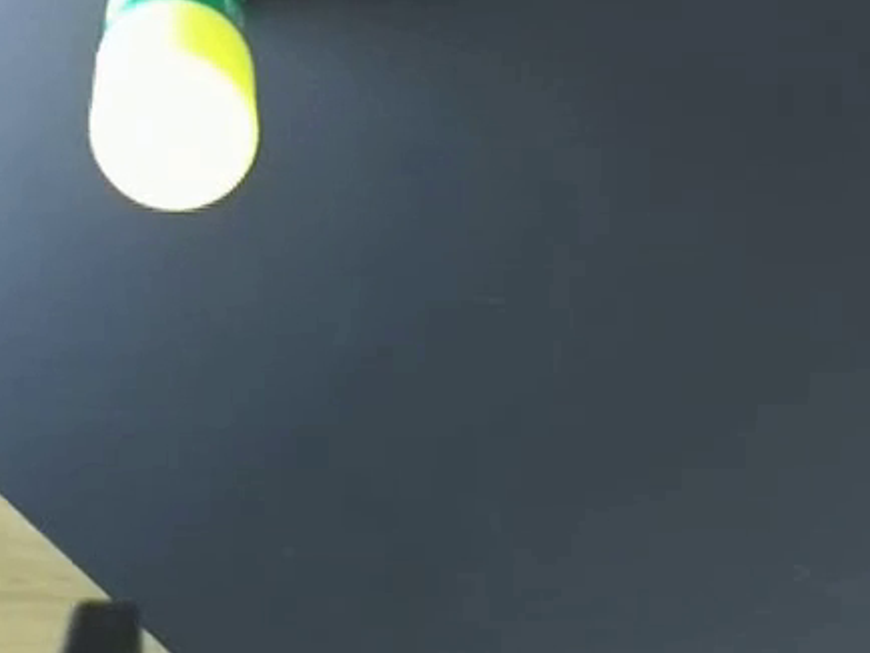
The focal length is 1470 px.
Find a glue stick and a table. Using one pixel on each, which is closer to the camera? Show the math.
Glue stick: at (173, 57), depth ≈ 26.3 cm
Table: at (686, 425), depth ≈ 45.3 cm
Depths: 26.3 < 45.3
Answer: glue stick
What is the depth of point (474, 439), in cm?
45.2
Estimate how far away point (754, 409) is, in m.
0.451
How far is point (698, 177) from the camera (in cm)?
40.4
